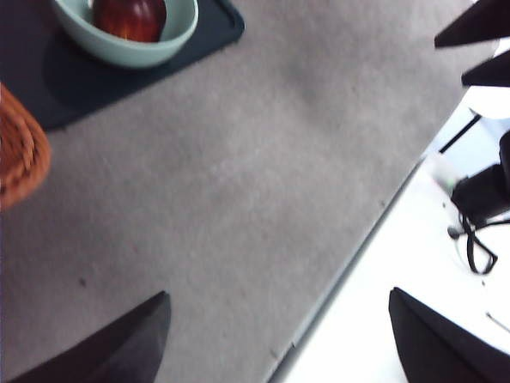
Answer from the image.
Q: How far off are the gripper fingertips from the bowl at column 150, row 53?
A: About 27.3 centimetres straight-line.
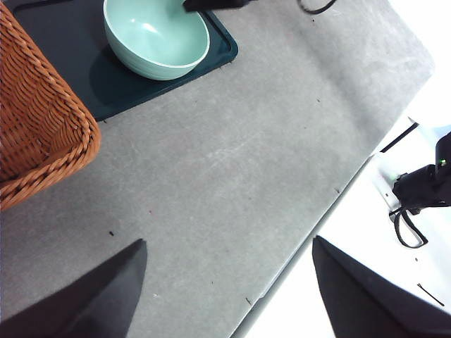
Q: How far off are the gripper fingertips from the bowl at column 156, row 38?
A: About 37.5 centimetres straight-line.
